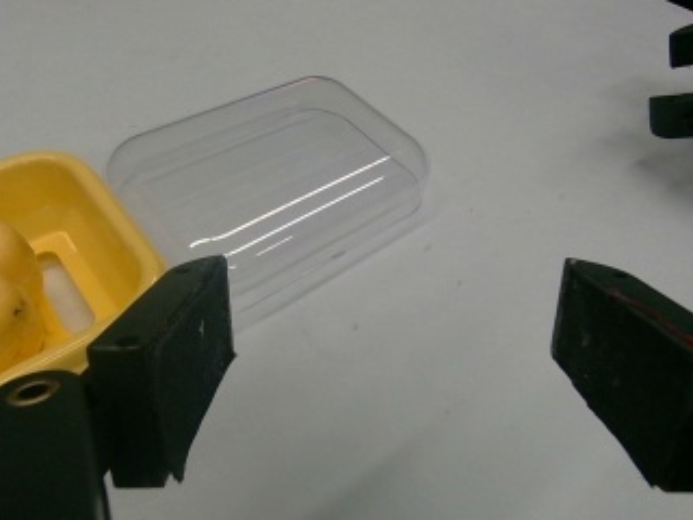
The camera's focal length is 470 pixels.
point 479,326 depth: 10 inches
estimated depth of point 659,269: 12 inches
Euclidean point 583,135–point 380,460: 12 inches
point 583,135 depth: 14 inches
